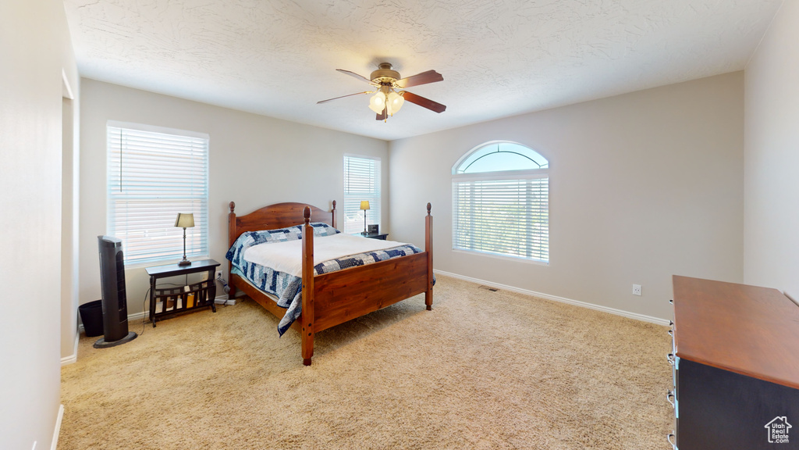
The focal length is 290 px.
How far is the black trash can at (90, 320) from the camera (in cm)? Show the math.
Endpoints: (89, 301), (91, 336)
Actual size ≈ 33.2 cm
Apparent size = √((91 - 89)² + (336 - 301)²) = 35 px
Depth = focal length · actual size / apparent size = 290 · 33.2 / 35 = 275.1 cm
